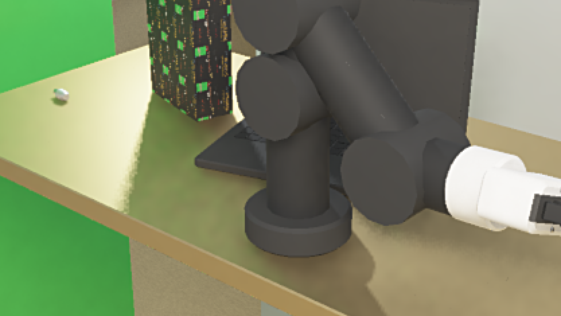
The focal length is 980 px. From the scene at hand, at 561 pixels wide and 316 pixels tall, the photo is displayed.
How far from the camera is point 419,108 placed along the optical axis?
1326mm

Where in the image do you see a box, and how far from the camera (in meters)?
(190, 28), 1.348 meters

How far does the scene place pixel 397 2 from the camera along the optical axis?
1.30 m

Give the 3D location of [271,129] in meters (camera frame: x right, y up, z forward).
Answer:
(-0.010, 0.029, 1.009)

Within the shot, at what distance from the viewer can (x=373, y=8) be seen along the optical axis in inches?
51.86

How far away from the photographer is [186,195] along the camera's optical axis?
1189 millimetres

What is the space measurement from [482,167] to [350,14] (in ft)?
0.71

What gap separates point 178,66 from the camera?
1.41 metres

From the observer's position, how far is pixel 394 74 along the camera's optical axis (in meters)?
1.33

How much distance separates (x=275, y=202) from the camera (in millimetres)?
1063

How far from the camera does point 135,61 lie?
164.8 centimetres

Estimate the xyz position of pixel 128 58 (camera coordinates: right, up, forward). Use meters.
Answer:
(-0.260, 0.170, 1.662)

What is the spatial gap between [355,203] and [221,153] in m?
0.33

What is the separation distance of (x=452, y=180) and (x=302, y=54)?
19.5 centimetres
